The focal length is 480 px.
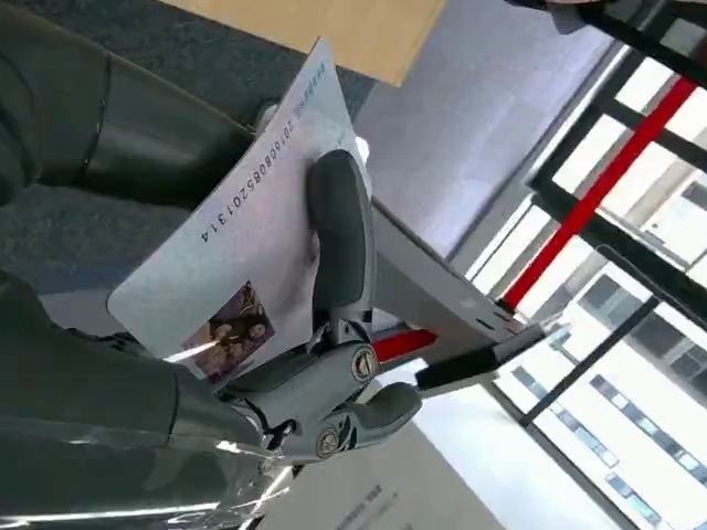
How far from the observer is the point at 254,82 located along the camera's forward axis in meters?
1.407

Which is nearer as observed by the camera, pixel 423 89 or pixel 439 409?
pixel 423 89

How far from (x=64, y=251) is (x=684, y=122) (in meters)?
3.400

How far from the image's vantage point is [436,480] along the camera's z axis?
2785 millimetres

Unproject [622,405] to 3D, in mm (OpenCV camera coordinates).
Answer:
(1822, 959, 3321)

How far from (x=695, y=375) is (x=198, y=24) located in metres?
3.386

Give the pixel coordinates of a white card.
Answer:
(235, 244)

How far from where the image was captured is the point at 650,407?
126.83 inches

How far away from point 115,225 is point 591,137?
313.3 cm

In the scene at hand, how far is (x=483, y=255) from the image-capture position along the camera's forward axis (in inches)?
143.07

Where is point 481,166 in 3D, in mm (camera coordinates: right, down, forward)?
(753, -589, 2891)

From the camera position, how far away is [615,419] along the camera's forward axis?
3.346m

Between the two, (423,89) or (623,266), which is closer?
(423,89)

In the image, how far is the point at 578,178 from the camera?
3.462m

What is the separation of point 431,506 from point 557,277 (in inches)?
74.18

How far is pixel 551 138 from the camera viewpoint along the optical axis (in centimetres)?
326.1

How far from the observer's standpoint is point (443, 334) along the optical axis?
116.6 cm
